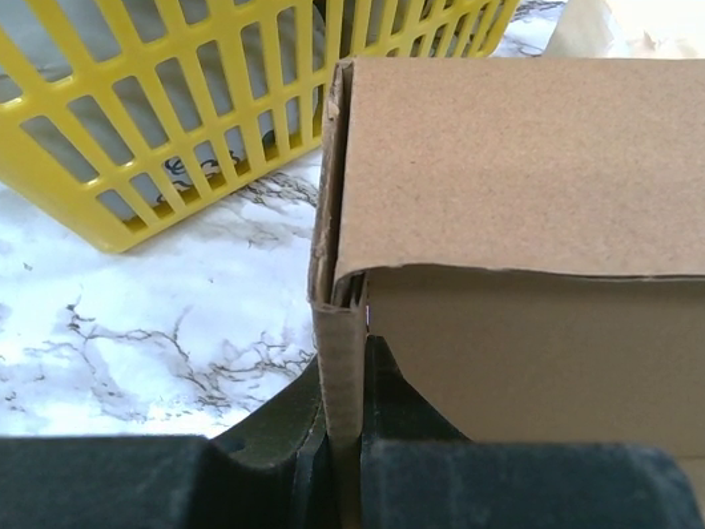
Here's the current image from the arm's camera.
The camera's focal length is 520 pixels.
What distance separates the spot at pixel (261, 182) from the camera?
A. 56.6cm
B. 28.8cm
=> B
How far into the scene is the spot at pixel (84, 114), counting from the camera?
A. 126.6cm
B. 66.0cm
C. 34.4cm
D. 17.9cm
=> D
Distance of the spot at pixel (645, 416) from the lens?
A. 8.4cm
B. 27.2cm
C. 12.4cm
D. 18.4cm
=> D
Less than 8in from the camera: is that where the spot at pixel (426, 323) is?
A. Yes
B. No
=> A
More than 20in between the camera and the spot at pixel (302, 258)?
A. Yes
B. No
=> B
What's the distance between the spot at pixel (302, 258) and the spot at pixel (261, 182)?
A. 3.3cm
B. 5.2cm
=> B
